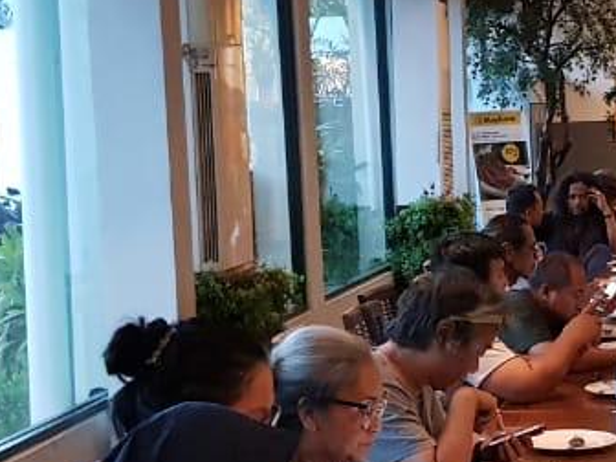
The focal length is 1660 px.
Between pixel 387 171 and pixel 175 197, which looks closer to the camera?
pixel 175 197

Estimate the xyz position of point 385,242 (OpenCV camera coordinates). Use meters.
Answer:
(0.52, 0.08, 11.03)

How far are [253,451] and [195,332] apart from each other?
3.87 ft

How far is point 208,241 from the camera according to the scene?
22.5 feet

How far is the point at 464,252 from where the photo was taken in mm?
5667

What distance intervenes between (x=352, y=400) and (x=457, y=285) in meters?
0.92

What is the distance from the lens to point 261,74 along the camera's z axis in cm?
848

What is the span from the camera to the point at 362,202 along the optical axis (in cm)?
1090

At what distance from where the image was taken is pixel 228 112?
6894 millimetres

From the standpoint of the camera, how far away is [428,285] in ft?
12.9

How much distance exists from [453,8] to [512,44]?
0.60 metres

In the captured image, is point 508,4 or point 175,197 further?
point 508,4

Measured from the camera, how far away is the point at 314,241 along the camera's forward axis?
890 cm

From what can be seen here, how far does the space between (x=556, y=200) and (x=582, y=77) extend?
17.9 feet

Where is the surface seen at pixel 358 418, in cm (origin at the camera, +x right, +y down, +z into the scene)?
(9, 34, 302)

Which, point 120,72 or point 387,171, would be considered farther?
point 387,171

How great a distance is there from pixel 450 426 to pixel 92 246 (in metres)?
2.58

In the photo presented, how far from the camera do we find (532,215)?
30.2 ft

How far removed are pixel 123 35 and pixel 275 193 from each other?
2.57 metres

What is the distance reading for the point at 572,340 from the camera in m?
5.34

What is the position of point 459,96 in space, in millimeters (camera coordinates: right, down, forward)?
(1204, -1076, 13296)
